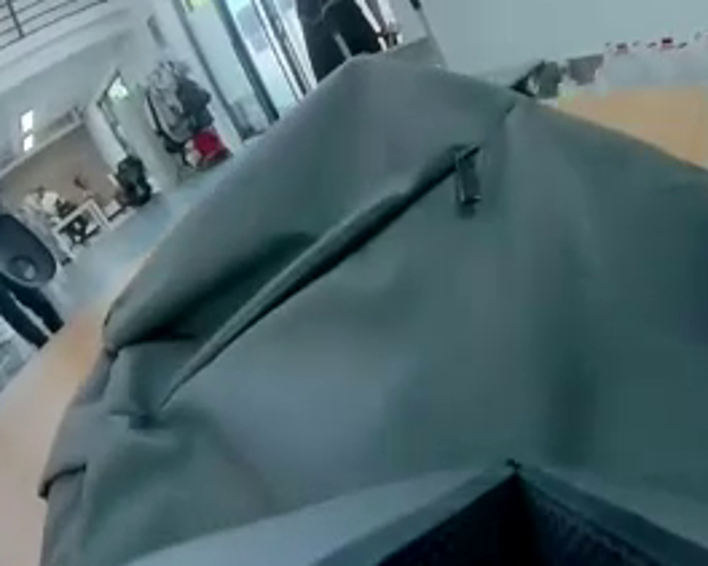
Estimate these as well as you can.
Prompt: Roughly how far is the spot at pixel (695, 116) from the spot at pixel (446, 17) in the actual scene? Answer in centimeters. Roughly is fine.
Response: Approx. 271 centimeters

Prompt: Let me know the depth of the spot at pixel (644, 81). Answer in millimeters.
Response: Approx. 1724 millimeters

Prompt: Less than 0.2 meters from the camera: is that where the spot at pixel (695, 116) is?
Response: No

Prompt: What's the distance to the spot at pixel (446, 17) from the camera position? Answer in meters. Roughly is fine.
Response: Approx. 2.43 meters

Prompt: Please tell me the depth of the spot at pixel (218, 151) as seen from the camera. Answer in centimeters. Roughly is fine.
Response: Approx. 550 centimeters

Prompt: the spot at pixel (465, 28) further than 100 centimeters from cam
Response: Yes

